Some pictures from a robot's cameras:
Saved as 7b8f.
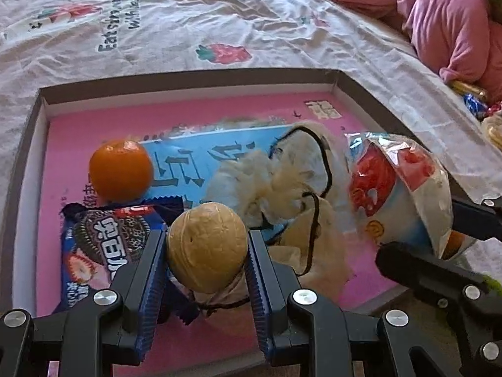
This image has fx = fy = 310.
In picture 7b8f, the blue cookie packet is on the left.
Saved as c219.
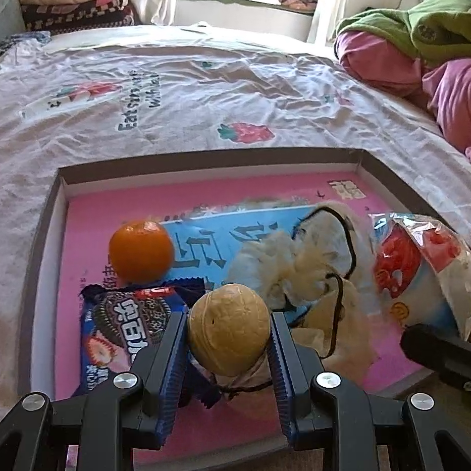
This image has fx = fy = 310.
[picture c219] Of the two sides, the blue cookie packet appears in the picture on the left.
